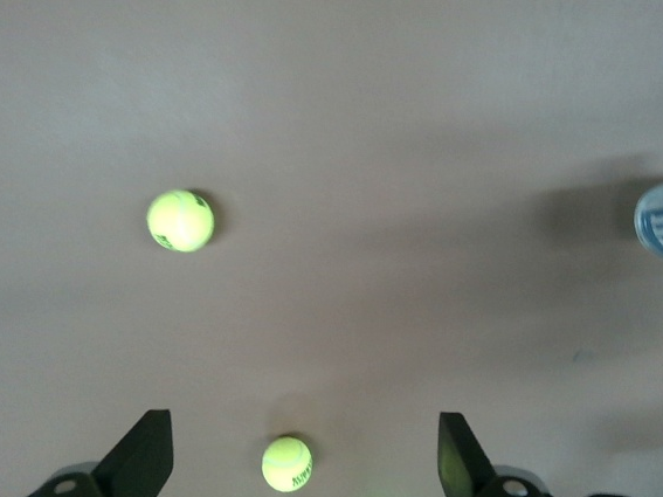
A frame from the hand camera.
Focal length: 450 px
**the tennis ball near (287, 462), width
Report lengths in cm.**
6.9 cm or so.

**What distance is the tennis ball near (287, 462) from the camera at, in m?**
About 0.599 m from the camera.

